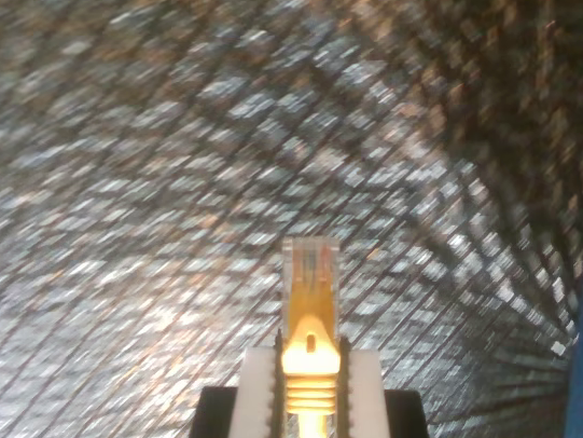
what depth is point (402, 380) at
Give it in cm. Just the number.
22.5
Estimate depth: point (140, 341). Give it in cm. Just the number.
20.2
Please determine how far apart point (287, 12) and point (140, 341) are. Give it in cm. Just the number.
10.6
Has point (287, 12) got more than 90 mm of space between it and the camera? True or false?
True
